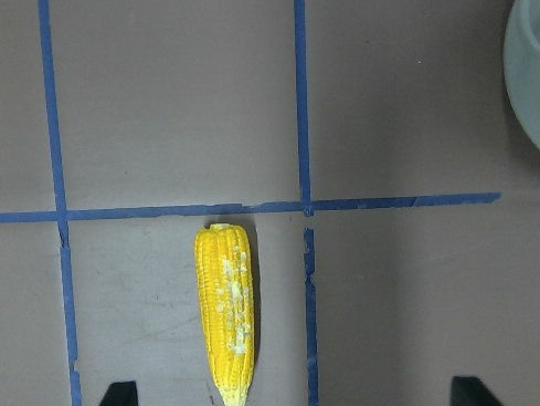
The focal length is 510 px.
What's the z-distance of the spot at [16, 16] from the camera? About 47.6 centimetres
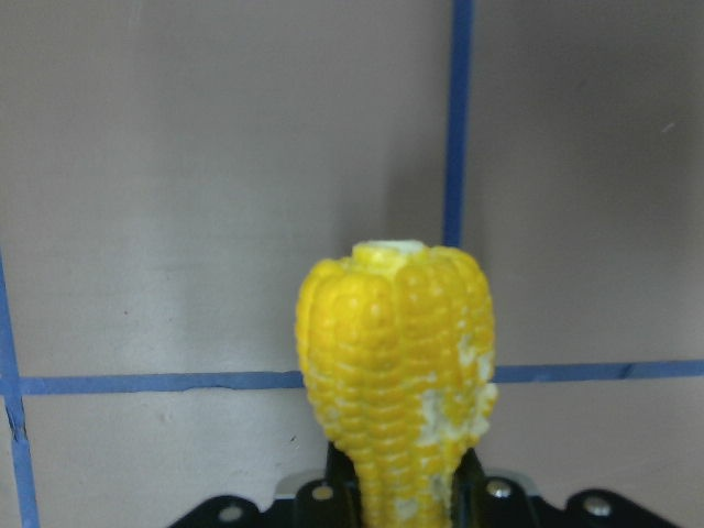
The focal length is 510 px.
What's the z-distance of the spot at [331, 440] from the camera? About 12.8 centimetres
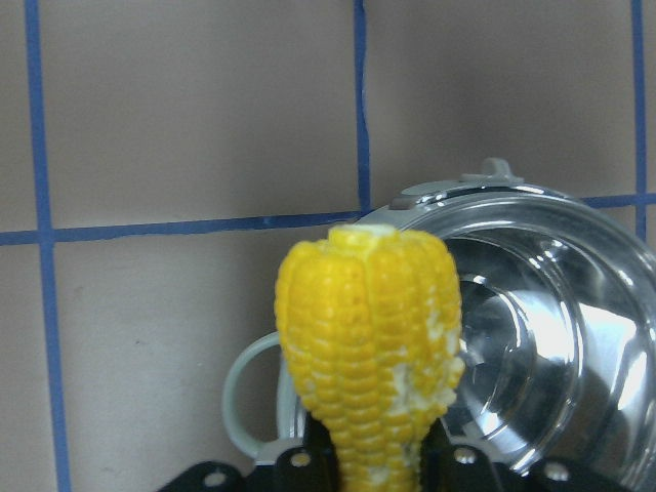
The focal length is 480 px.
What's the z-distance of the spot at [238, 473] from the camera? About 10.8 centimetres
